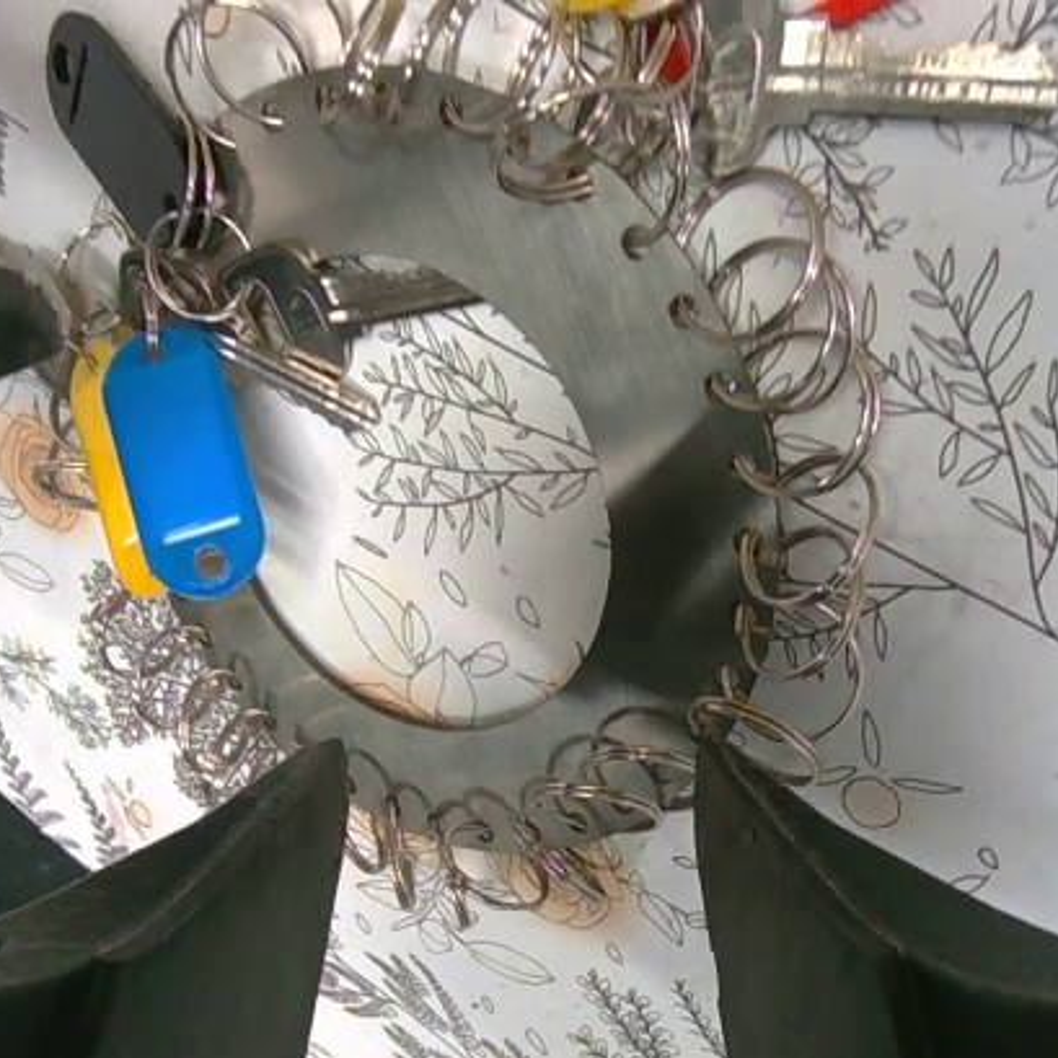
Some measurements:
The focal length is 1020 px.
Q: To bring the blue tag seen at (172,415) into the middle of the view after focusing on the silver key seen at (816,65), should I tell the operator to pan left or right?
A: Left
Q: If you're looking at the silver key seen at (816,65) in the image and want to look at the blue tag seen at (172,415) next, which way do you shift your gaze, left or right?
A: Left
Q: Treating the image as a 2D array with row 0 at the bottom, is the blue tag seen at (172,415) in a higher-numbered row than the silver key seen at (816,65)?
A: No
